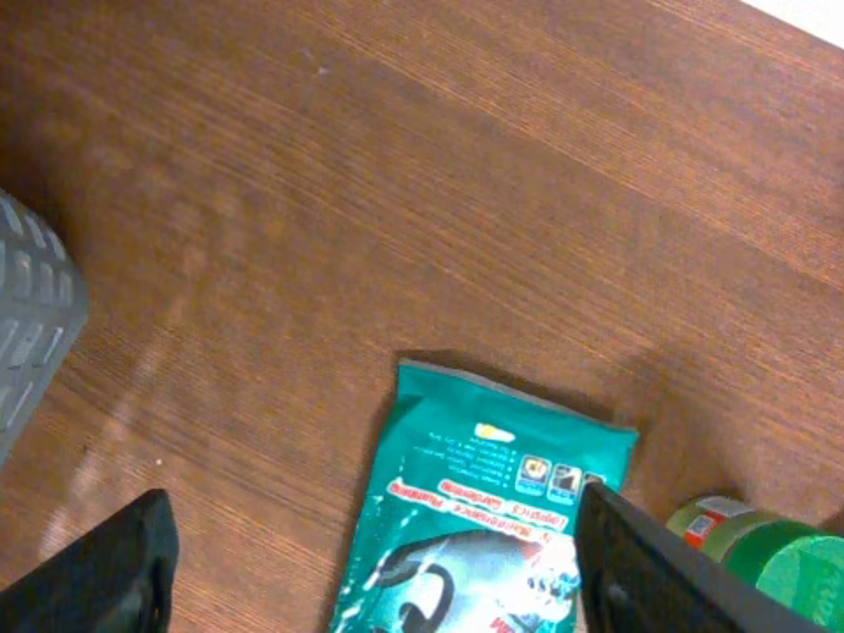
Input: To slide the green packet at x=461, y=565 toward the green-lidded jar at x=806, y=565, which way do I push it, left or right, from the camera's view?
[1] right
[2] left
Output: 1
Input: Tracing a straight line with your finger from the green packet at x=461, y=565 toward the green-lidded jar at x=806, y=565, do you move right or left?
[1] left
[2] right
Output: 2
